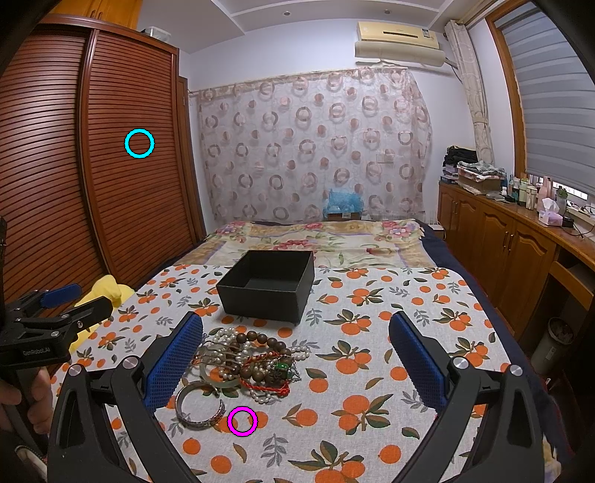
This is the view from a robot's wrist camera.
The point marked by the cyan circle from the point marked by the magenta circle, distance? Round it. 1.3m
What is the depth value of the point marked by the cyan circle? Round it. 0.9m
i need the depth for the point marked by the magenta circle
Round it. 0.2m
